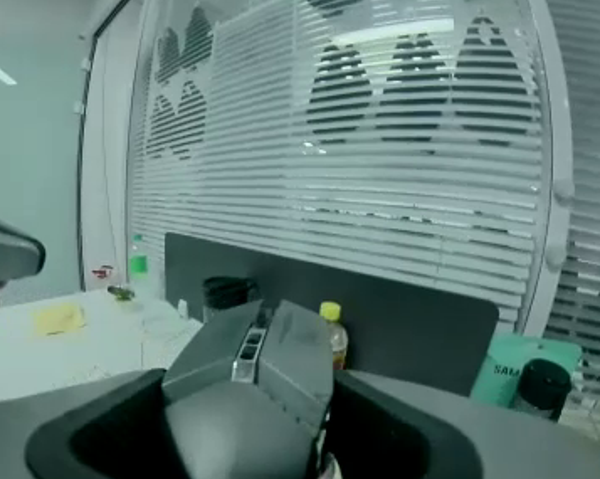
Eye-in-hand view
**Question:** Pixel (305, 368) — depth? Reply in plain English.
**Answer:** The camera is 91 mm from pixel (305, 368).

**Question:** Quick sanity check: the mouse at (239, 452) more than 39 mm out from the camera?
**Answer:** Yes

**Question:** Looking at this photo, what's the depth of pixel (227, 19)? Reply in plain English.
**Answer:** Roughly 613 mm.

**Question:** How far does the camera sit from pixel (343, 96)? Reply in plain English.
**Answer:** It's 491 mm away.

